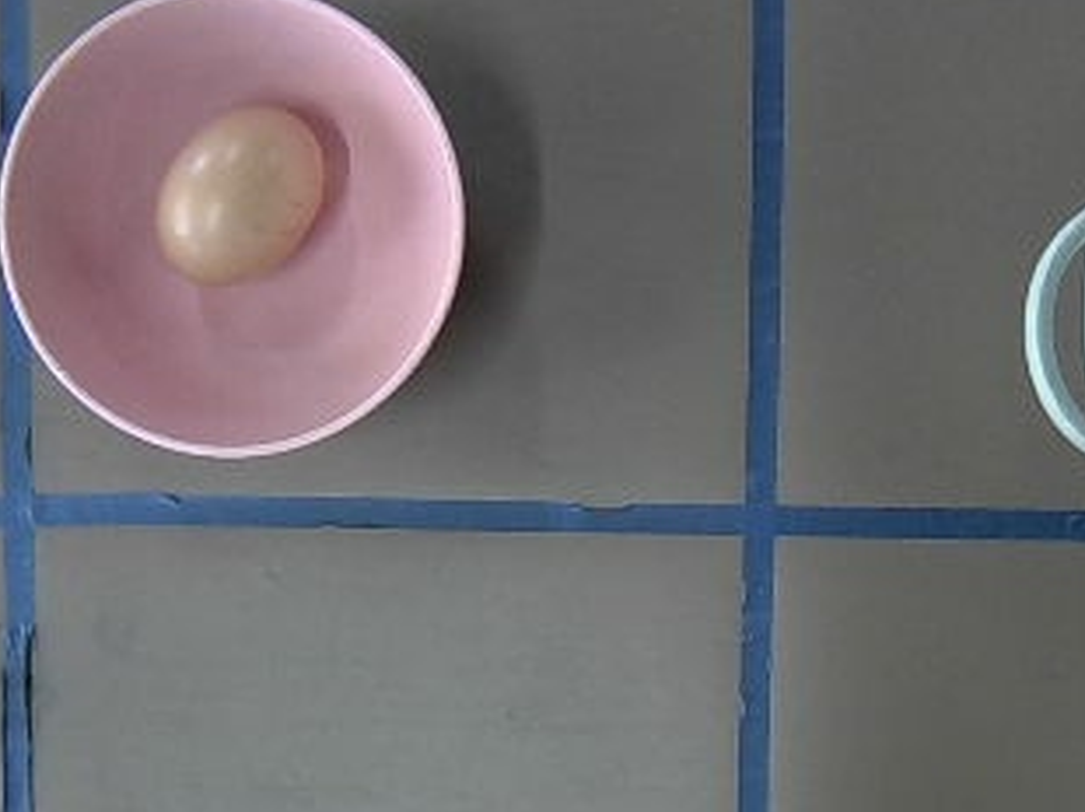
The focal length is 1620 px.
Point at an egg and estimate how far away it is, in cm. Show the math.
Location: (243, 190)
Edge pixels: (175, 266), (313, 127)
Apparent span = sqrt((313 - 175)^2 + (266 - 127)^2) = 196 px
Real span: about 6.0 cm
Distance = focal length * real span / apparent span = 1620 * 6.0 / 196 = 49.6 cm
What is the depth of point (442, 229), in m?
0.470
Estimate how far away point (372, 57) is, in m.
0.463
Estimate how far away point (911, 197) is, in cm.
50.7
